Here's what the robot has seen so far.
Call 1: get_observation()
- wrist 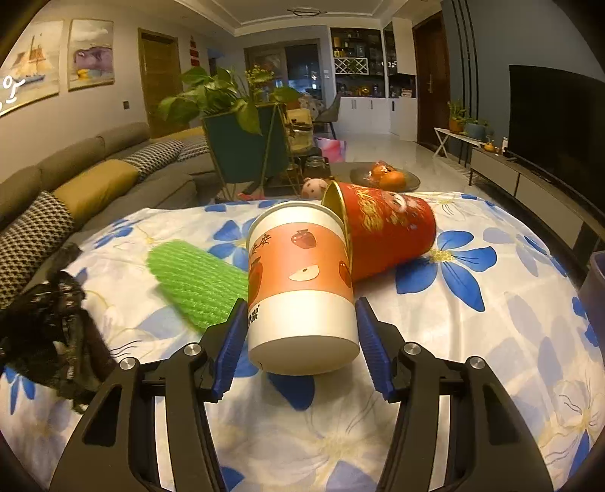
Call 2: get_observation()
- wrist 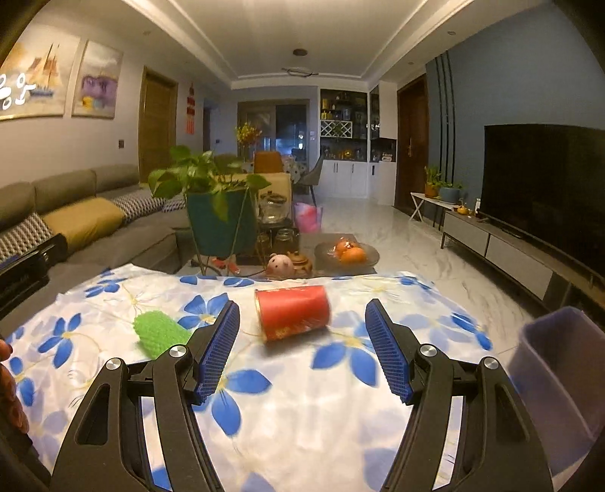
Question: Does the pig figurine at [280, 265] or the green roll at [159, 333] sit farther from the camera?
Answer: The pig figurine.

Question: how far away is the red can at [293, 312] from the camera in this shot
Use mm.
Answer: 249 mm.

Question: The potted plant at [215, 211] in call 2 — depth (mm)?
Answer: 409 mm.

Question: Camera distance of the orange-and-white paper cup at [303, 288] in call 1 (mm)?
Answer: 98 mm.

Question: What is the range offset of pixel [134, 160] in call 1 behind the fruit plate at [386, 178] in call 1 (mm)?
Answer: 701 mm.

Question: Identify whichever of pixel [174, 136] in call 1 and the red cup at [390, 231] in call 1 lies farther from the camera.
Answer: Pixel [174, 136] in call 1.

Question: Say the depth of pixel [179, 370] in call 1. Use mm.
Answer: 61 mm.

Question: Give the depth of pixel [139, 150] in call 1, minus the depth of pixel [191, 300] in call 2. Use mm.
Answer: 1165 mm.

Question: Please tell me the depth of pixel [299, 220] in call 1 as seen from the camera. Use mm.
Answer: 125 mm.

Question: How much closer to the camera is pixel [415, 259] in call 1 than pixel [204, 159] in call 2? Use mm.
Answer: 267 mm.

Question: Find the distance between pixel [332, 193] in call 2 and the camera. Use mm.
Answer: 4763 mm.

